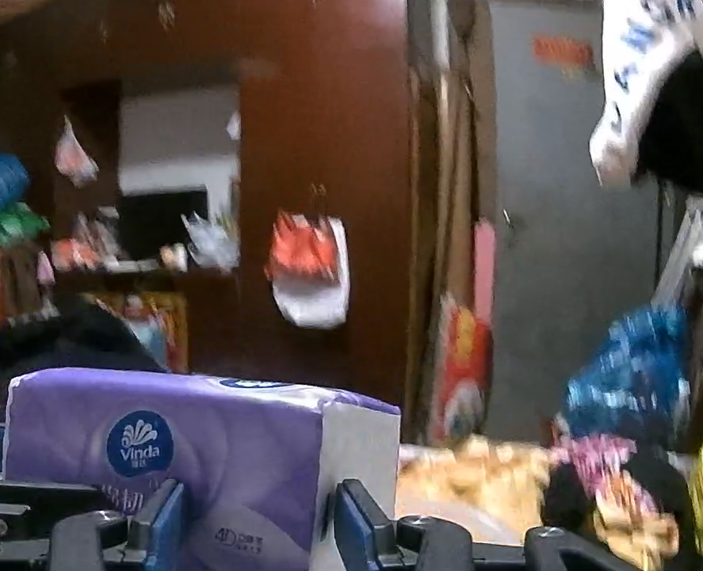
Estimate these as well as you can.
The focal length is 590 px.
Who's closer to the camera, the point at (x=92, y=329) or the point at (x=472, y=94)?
the point at (x=92, y=329)

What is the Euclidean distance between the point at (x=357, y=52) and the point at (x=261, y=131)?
0.55 meters

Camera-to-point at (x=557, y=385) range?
2.54 meters

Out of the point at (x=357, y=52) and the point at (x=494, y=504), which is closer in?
the point at (x=494, y=504)

